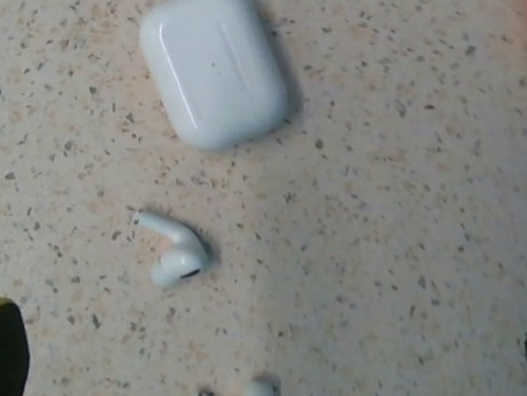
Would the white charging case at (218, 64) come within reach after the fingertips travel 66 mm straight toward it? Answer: No
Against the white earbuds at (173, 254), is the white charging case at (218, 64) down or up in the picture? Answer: Up
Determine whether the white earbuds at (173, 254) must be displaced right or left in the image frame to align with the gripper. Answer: Right
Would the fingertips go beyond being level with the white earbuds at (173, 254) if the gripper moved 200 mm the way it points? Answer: Yes
